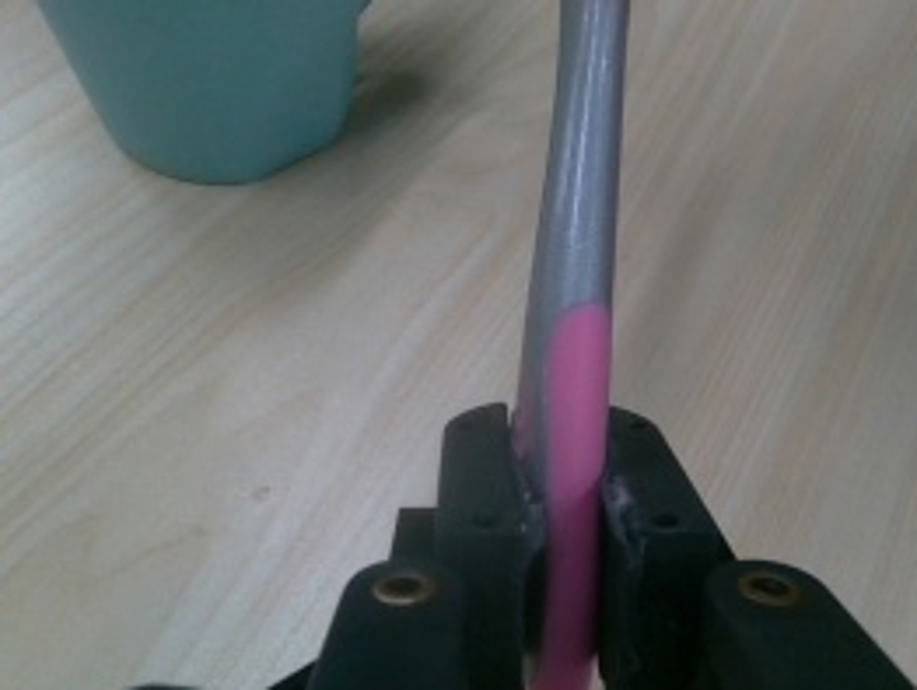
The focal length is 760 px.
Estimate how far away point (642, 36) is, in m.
0.265
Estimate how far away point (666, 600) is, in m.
0.069
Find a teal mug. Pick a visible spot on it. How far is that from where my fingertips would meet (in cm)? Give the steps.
Where the fingertips would meet: pixel (537, 471), depth: about 11.4 cm
Teal mug: pixel (218, 78), depth: about 17.9 cm
Ahead = object depth - fingertip depth = 17.9 - 11.4 = 6.5 cm
Right of the fingertips: about -7.0 cm
Down from the fingertips: about -8.9 cm
Straight-line distance = sqrt(ahead^2 + right^2 + down^2) = sqrt(6.5^2 + (-7.0)^2 + (-8.9)^2) = 13.1 cm
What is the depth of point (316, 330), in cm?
19.0
